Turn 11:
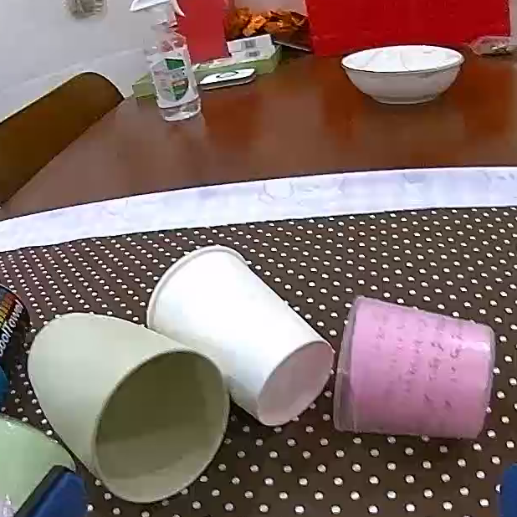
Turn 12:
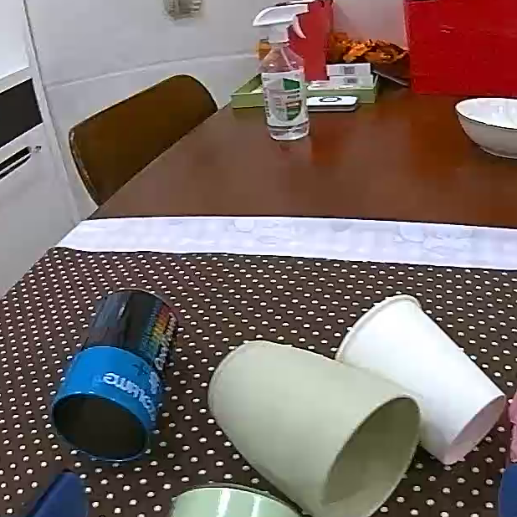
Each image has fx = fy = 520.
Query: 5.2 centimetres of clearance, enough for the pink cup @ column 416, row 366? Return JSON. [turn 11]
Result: {"estimate": false}
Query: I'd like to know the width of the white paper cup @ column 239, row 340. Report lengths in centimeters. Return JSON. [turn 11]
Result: {"estimate_cm": 5.0}
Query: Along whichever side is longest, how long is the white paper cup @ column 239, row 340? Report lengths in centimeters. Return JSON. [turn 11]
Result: {"estimate_cm": 10.8}
